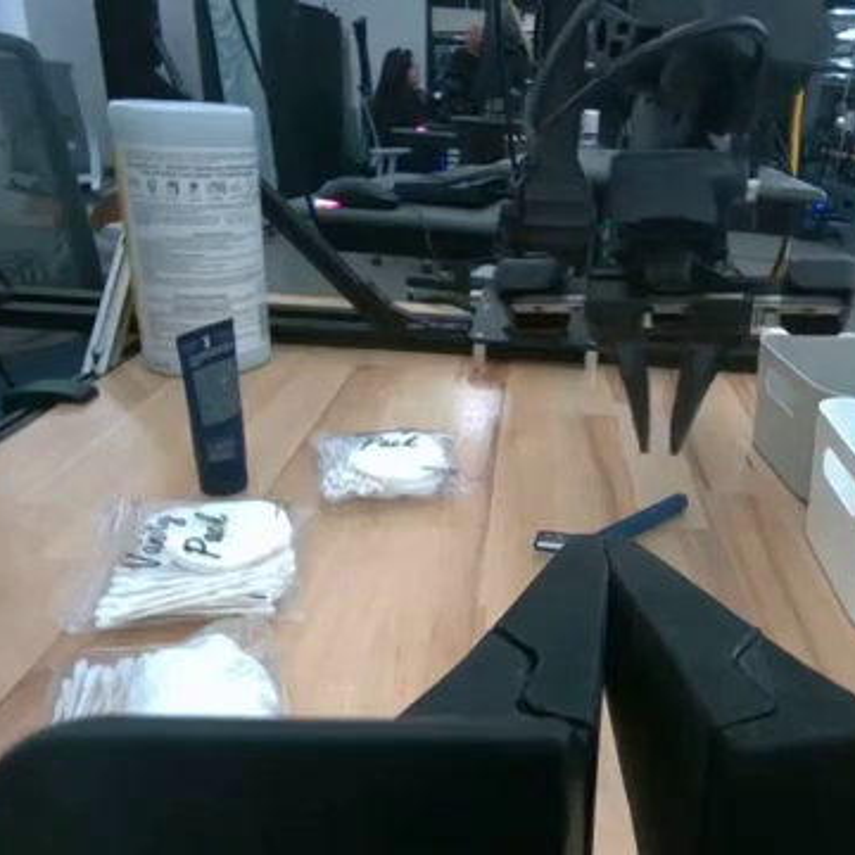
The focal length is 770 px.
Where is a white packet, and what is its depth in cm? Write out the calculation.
Position in the image: (395, 464)
Edges: (320, 468), (455, 462)
Apparent size = sqrt((455 - 320)**2 + (468 - 462)**2) = 135 px
True size ~ 8.4 cm
Distance = focal length * true size / apparent size = 770 * 8.4 / 135 = 47.9 cm
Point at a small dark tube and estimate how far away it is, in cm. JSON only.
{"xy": [205, 345], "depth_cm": 43.2}
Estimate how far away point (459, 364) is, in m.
0.710
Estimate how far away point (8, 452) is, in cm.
49.1
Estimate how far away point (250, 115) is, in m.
0.611
